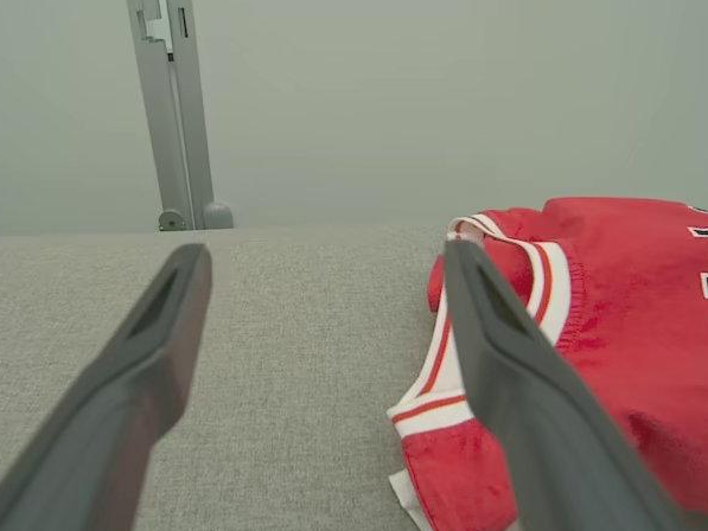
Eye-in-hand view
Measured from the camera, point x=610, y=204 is 30.9 centimetres away.
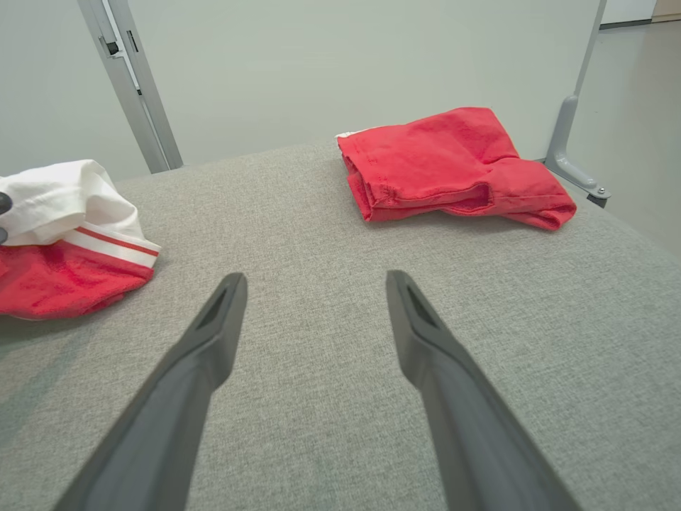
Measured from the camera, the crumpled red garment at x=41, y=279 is 19.0 centimetres away.
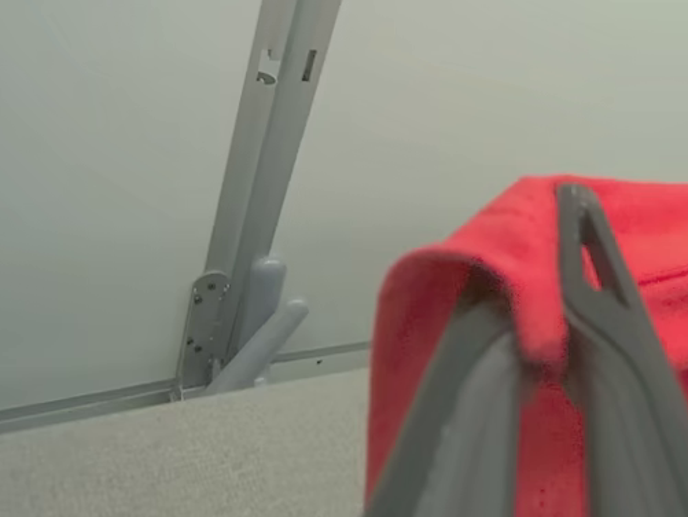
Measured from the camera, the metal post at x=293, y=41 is 56.1 centimetres away.
